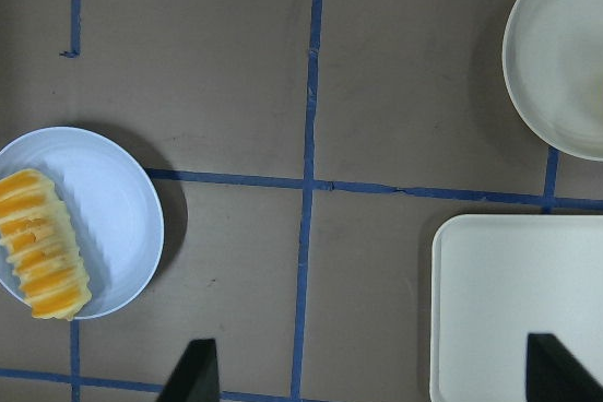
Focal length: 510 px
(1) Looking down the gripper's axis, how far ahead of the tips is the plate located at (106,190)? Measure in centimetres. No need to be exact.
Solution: Approximately 37 cm.
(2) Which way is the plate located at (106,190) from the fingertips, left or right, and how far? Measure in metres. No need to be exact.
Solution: About 0.25 m left.
